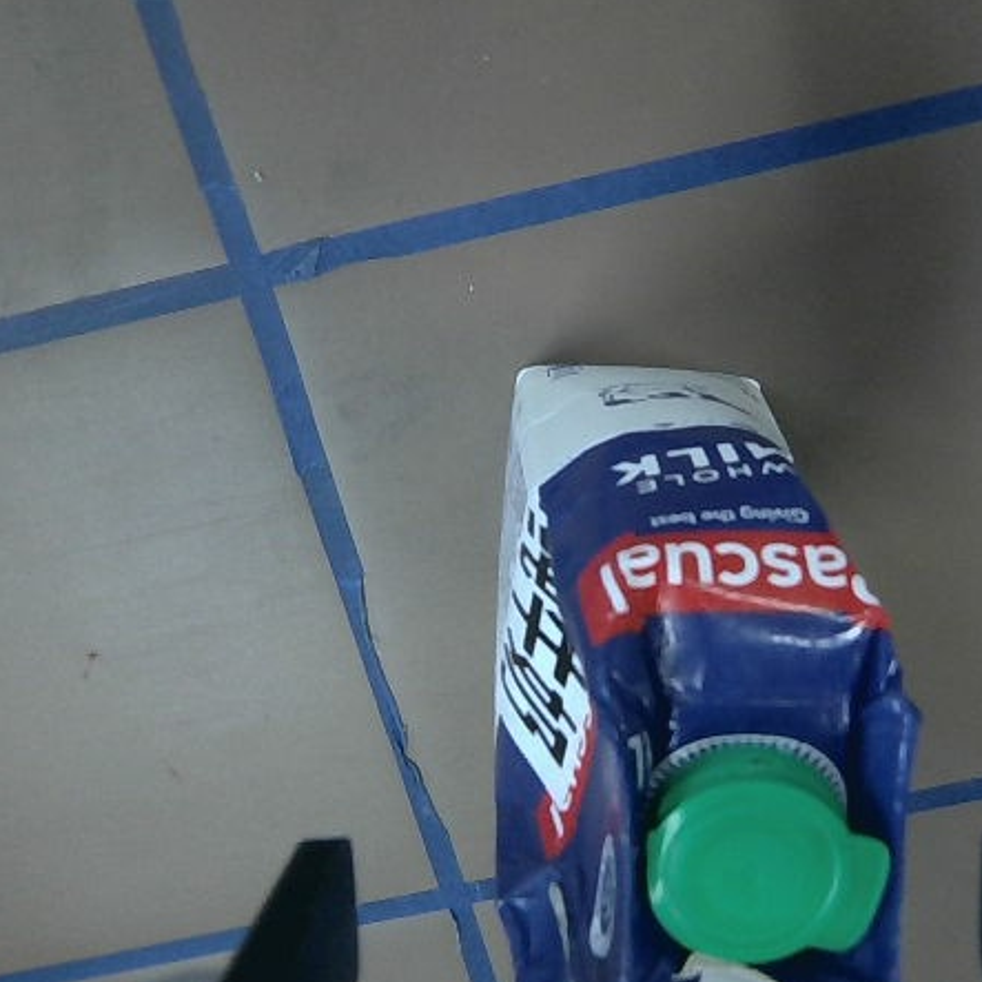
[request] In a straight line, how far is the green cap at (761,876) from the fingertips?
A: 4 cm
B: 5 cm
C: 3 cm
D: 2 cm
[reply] D
